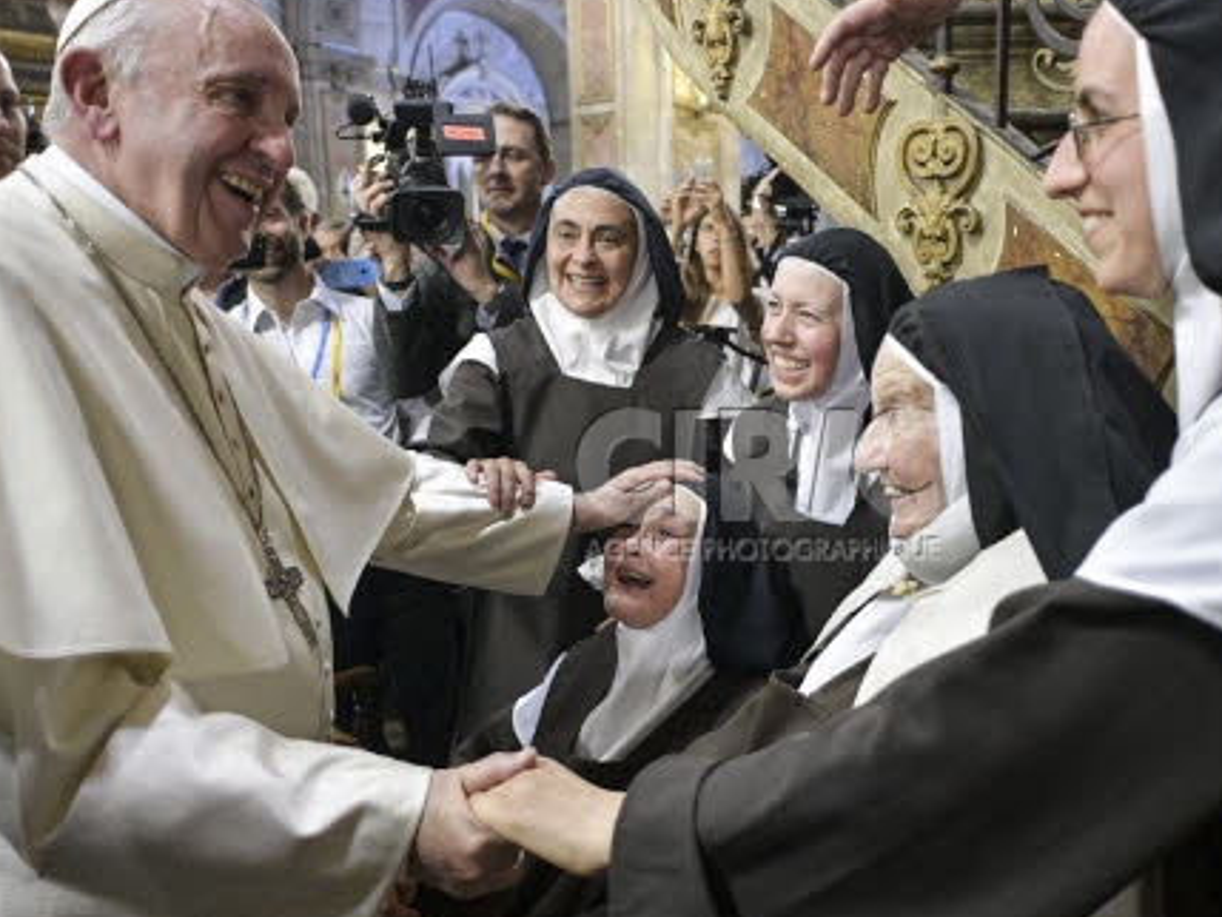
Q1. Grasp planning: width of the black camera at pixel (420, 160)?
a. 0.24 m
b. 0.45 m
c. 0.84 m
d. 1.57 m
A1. a

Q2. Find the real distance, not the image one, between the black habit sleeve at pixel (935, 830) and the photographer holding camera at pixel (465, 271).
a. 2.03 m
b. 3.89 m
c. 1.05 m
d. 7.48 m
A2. a

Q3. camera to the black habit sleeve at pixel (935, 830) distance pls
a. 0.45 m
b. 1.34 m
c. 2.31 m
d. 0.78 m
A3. d

